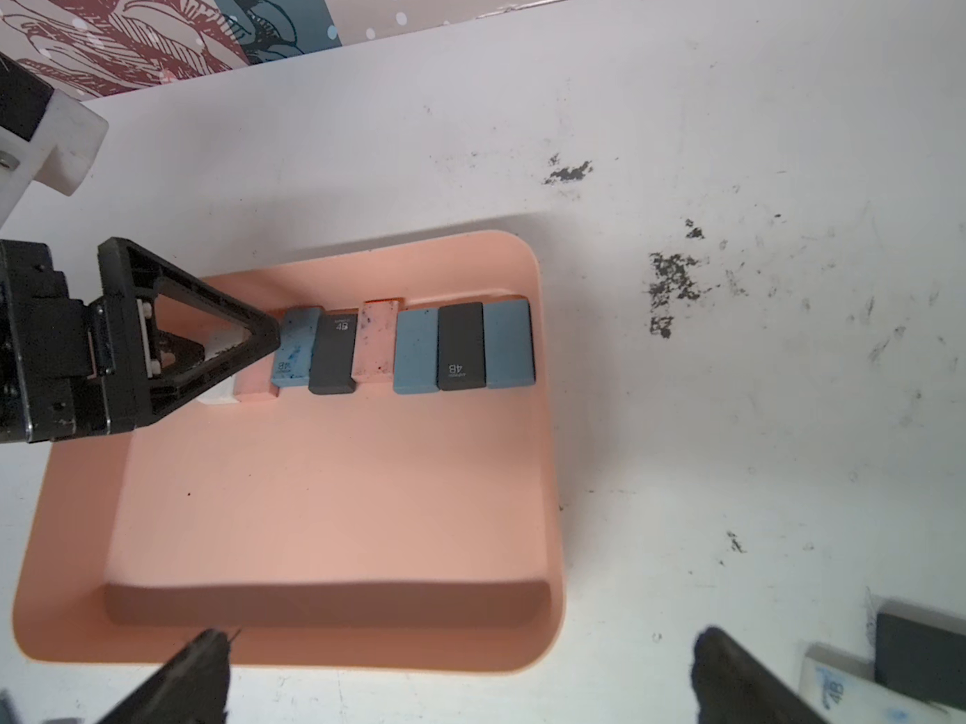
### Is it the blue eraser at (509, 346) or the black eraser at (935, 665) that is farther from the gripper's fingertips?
the black eraser

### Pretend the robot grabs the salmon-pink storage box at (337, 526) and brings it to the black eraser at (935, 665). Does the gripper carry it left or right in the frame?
right

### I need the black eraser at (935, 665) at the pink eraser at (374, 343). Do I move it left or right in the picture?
left

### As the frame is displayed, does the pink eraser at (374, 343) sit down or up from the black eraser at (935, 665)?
up

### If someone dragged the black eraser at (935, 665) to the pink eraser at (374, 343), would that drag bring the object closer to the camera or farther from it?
farther

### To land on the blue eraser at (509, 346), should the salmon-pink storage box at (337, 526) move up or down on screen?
up

